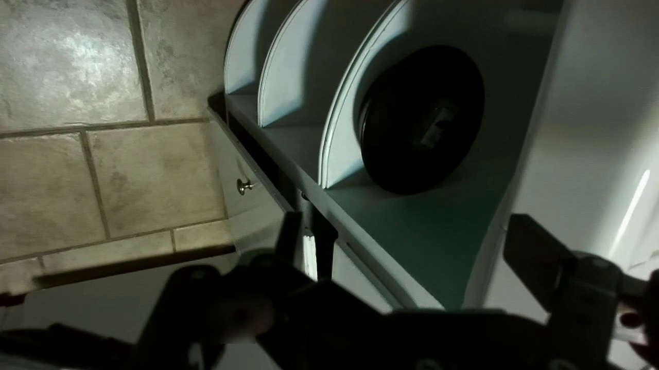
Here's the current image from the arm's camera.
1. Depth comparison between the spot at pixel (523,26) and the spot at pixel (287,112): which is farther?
Checking the spot at pixel (523,26) against the spot at pixel (287,112), the farther from the camera turns out to be the spot at pixel (287,112).
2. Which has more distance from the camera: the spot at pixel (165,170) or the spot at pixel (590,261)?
Seen from the camera, of the spot at pixel (590,261) and the spot at pixel (165,170) the further one is the spot at pixel (165,170).
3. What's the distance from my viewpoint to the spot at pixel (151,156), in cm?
Along the camera's viewing axis, the spot at pixel (151,156) is 94.3 cm out.
